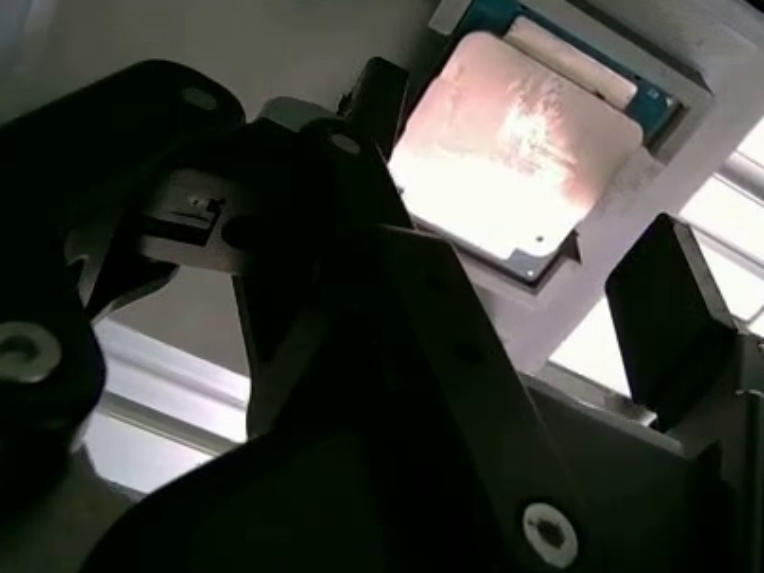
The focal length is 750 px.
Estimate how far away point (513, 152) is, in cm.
15.3
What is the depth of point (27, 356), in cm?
6.4
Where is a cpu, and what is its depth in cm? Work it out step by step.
Location: (509, 148)
Edge pixels: (418, 104), (591, 209)
Size in the image = √((591 − 418)² + (209 − 104)²) = 202 px
Real size ≈ 4.3 cm
Distance from the camera = focal length × real size / size in the image = 750 × 4.3 / 202 = 16.0 cm
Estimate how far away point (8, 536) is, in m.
0.058
